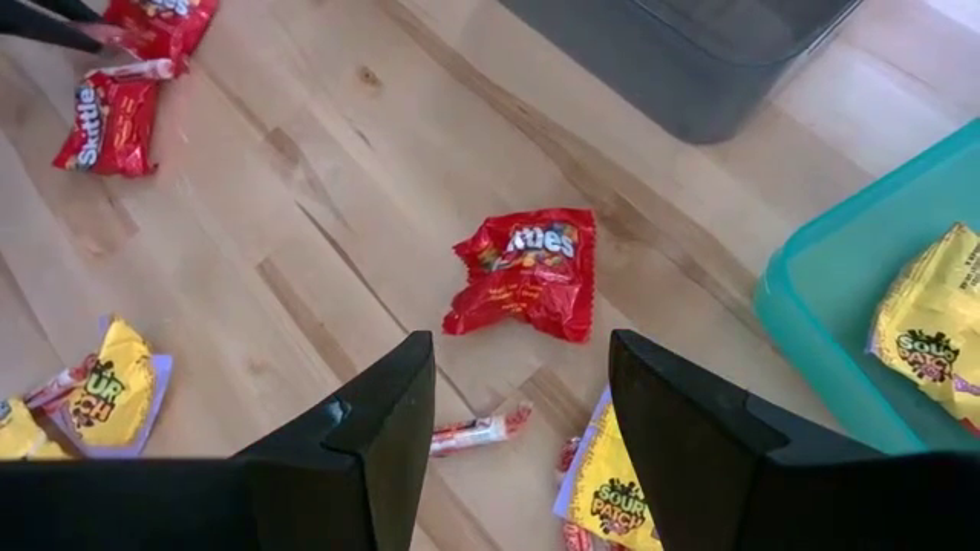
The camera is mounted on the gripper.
Prompt: Distance from the end of the fingers to the yellow packet at x=927, y=331, please. Measure in meters. Roughly is fine.
Response: Estimated at 0.19 m.

Prompt: How far into the scene is the red packet at x=522, y=274, counting from the camera, in meters? Roughly is fine.
Response: About 0.24 m.

